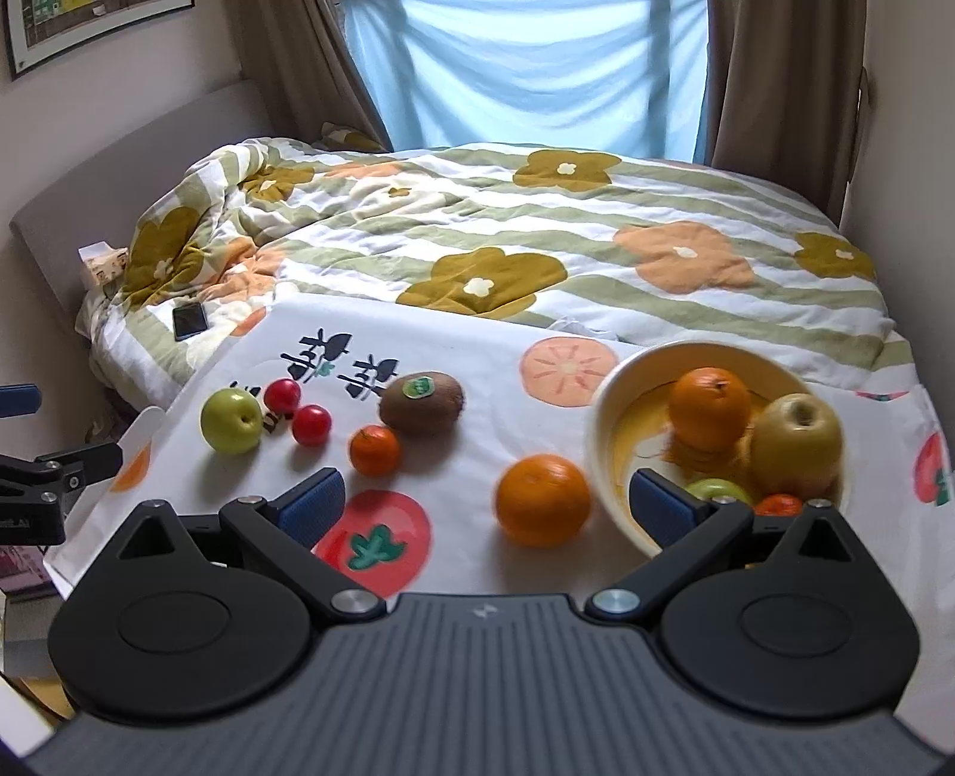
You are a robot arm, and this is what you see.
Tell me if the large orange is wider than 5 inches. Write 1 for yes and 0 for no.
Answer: 0
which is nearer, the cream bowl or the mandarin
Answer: I'd say the mandarin.
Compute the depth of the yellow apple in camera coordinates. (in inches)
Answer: Looks like 8.7 inches.
